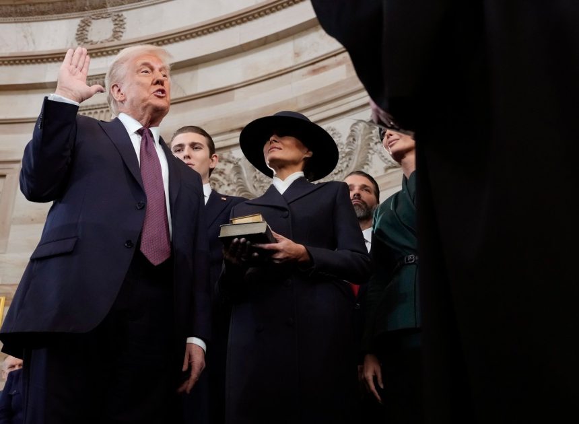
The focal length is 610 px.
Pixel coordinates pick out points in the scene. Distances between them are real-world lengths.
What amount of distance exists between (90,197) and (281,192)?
0.87 meters

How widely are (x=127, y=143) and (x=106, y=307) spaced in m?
0.66

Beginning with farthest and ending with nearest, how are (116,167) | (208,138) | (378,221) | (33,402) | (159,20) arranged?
(159,20)
(208,138)
(378,221)
(116,167)
(33,402)

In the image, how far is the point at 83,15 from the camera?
7.80 m

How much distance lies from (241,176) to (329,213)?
3501mm

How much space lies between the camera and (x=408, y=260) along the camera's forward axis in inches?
85.7

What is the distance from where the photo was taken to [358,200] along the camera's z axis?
378 cm

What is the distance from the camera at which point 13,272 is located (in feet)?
20.1

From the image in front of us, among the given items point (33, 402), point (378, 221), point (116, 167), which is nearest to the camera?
point (33, 402)

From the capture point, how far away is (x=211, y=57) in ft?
21.9

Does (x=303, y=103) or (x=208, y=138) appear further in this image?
(x=303, y=103)

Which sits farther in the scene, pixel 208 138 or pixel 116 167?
pixel 208 138

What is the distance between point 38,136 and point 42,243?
0.33 metres

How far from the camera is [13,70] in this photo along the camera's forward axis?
722 centimetres

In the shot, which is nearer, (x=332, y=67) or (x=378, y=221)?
(x=378, y=221)

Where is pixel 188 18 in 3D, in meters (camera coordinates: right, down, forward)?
(-1.23, -2.34, 7.33)

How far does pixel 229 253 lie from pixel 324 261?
1.12 ft

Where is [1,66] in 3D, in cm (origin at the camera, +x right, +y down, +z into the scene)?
(-345, -174, 725)

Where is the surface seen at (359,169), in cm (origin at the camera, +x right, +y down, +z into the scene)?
(60, -37, 520)

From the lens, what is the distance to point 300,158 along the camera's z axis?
106 inches

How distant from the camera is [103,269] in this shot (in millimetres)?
1813

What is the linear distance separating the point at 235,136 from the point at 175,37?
5.82 ft

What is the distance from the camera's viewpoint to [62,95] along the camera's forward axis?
6.32ft
